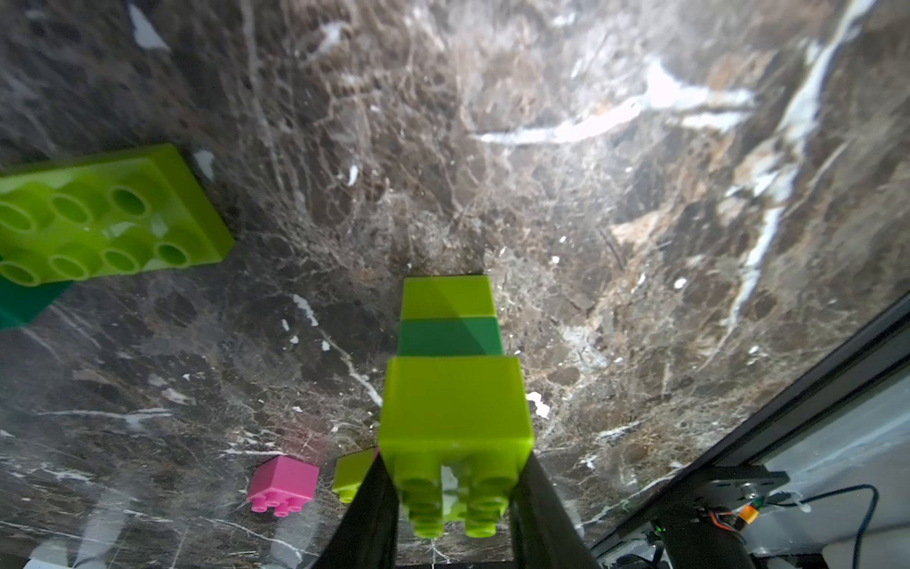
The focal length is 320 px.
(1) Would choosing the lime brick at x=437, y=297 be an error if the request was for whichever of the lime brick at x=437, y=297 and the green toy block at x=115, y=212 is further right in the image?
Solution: no
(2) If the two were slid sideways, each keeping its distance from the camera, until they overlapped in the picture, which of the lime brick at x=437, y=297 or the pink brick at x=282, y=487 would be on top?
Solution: the lime brick
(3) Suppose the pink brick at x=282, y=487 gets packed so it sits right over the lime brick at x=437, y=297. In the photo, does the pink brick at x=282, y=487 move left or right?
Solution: right
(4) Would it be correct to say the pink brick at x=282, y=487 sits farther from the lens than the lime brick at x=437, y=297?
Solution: yes
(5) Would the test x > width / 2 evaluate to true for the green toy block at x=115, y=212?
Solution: no
